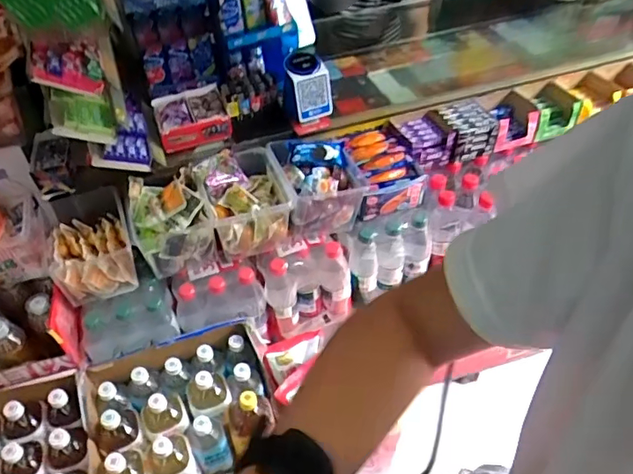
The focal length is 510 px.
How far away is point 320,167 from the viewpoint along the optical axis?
1.022 meters

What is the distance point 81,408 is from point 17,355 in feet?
0.511

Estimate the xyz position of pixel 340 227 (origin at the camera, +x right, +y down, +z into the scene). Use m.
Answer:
(0.047, -0.020, 1.056)

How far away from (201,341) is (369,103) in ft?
2.274

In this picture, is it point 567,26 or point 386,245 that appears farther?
point 567,26

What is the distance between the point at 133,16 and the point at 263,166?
414mm

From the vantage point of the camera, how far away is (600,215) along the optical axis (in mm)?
261

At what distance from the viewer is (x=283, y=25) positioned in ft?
3.498

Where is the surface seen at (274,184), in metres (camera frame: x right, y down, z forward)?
(-0.088, -0.108, 1.040)

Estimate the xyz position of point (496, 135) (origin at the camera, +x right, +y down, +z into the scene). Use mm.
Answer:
(378, -214, 1120)

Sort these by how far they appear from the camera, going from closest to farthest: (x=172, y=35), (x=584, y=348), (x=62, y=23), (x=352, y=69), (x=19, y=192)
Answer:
(x=584, y=348), (x=62, y=23), (x=19, y=192), (x=172, y=35), (x=352, y=69)

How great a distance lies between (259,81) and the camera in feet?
3.541

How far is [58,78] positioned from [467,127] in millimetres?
798

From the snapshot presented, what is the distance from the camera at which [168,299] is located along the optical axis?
104.1 cm

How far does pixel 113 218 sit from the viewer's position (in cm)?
101.2

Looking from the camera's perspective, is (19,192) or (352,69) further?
(352,69)

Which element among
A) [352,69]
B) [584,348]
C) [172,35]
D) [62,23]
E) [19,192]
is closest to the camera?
[584,348]

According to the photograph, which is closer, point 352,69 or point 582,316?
point 582,316

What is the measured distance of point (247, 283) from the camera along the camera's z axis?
1.029 m

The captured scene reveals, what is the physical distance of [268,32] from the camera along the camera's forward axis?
3.497ft

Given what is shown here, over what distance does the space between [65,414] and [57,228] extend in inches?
14.49

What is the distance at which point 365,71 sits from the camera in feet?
4.470

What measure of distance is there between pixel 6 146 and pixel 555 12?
143.7 cm
